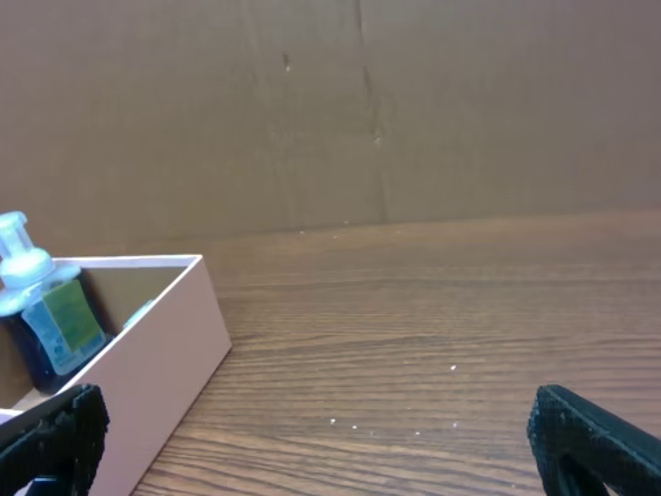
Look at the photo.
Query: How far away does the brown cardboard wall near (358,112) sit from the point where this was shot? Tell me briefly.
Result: The camera is 578 millimetres from the brown cardboard wall near (358,112).
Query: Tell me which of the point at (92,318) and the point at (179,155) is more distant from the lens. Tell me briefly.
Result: The point at (179,155) lies farther out.
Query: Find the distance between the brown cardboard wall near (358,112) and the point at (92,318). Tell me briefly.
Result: Approximately 395 millimetres.
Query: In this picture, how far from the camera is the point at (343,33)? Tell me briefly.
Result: 536 millimetres, roughly.
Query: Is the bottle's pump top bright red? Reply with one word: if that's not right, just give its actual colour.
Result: Blue
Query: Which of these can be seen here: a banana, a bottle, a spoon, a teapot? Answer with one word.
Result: Bottle
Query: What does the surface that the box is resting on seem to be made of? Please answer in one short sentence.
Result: It seems to be made of wood, or something with a wood-grain finish.
